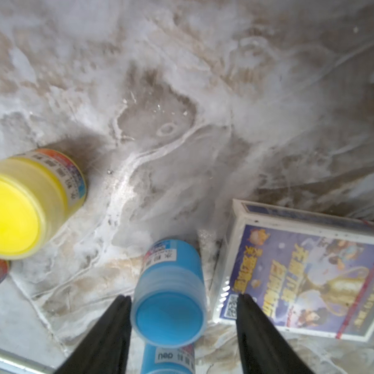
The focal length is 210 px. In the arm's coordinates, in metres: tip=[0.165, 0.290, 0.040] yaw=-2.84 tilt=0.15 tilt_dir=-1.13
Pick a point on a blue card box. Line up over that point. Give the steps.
Blue card box: pixel (309, 279)
Going straight down, the gripper lands at: (186, 305)
Error right in the picture ≈ 0.060 m
Error up in the picture ≈ 0.007 m
Picture right, in the arm's axes = (cos(yaw), sin(yaw)) = (cos(-2.84), sin(-2.84)) = (-0.955, -0.297)
Picture up, in the arm's axes = (-sin(yaw), cos(yaw)) = (0.297, -0.955)
Move = error right · picture right + error up · picture up = 0.060 · (-0.955, -0.297) + 0.007 · (0.297, -0.955) = (-0.055, -0.025) m
Goal = tip + move = (0.165, 0.290) + (-0.055, -0.025) = (0.110, 0.265) m
Length of the move = √((-0.055)² + (-0.025)²) = 0.060 m
Lined up before moving (within 0.02 m)? 0.060 ≥ 0.02, so no
